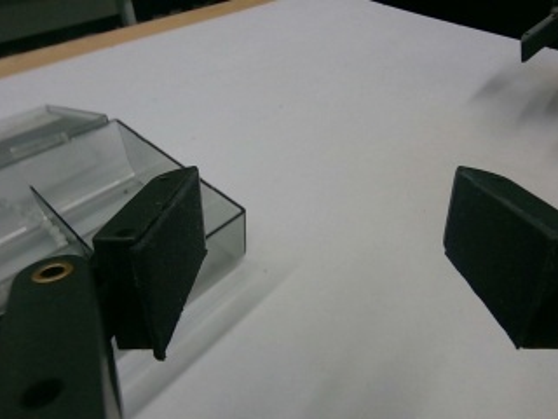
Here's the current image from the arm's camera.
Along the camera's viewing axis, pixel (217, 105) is 35.6 cm out.
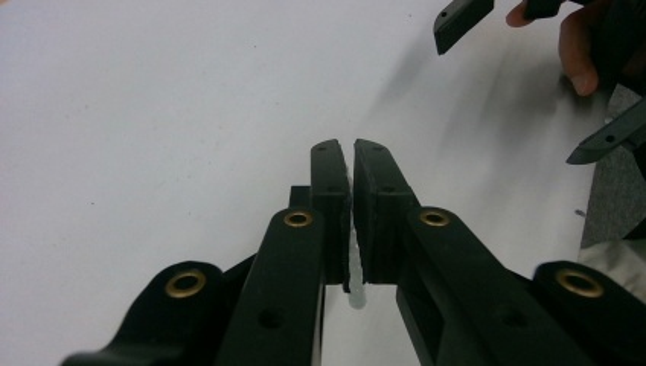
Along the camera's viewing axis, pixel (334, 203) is 8.3 cm out.
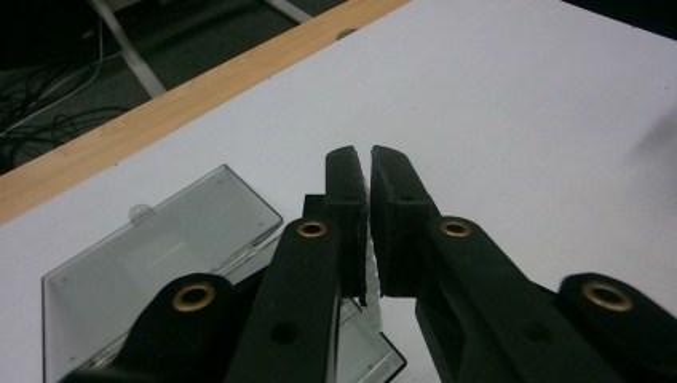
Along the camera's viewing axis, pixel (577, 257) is 28.2 cm out.
